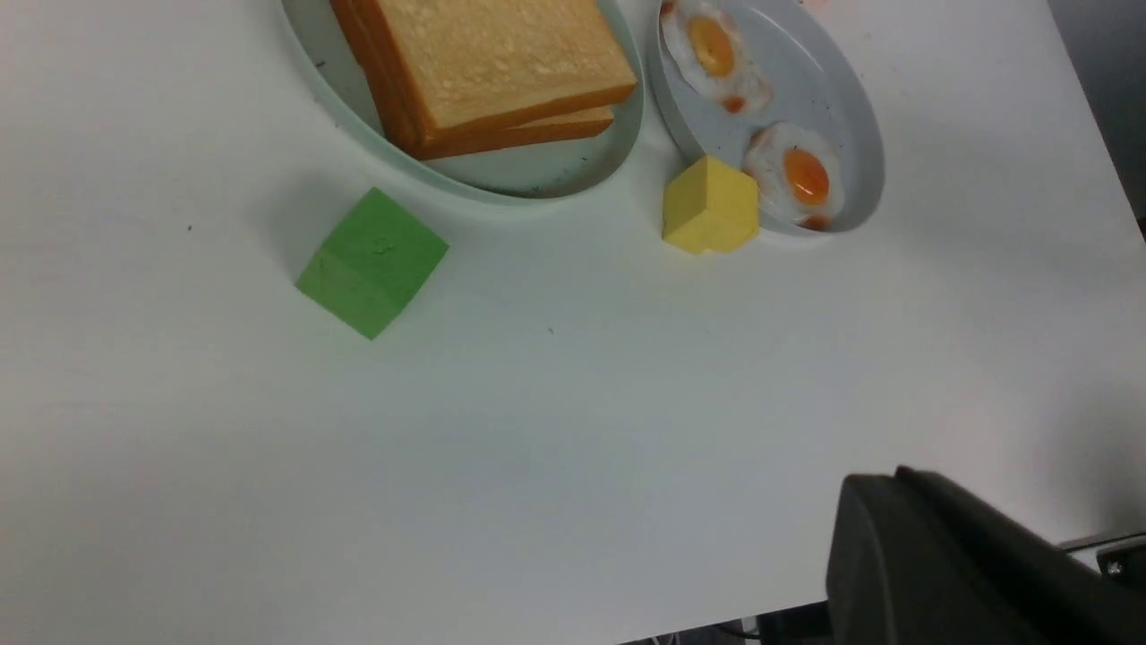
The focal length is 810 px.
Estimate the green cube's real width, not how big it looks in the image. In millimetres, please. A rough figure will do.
about 36 mm

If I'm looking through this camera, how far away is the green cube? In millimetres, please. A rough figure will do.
about 284 mm

